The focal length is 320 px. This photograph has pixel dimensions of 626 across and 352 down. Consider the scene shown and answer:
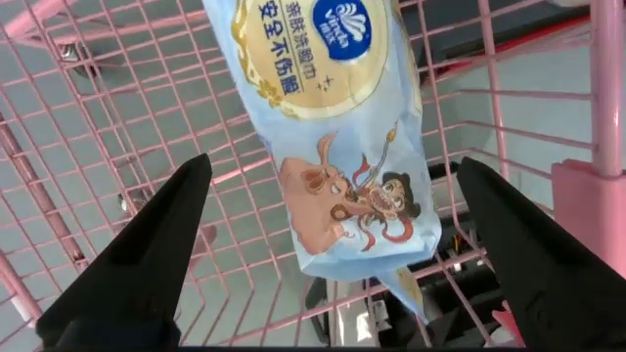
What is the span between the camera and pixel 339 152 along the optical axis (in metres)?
0.121

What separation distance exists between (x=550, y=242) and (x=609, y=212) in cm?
7.9

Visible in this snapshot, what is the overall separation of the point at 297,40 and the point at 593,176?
12.7cm

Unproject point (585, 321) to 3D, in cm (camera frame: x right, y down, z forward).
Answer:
(5.4, 2.7, 6.4)

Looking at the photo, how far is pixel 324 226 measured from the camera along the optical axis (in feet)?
0.442

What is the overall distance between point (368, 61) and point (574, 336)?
0.308 feet

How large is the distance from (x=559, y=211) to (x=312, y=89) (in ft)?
0.428

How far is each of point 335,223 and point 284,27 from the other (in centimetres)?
7.6

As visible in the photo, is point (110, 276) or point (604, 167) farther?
point (604, 167)

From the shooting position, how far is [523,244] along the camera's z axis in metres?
0.084

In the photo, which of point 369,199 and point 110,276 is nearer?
point 110,276

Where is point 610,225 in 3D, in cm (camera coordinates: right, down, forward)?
(12.0, 1.7, 13.0)

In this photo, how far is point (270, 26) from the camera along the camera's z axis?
0.367 ft

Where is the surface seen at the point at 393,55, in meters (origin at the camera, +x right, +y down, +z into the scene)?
(0.030, -0.046, 0.117)

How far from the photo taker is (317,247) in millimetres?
142

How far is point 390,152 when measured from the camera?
0.123 metres

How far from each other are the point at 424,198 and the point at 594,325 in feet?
0.249

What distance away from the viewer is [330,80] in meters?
0.114

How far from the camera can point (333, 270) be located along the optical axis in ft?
0.502

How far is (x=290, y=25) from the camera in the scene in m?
0.110

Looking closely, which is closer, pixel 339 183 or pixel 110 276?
pixel 110 276
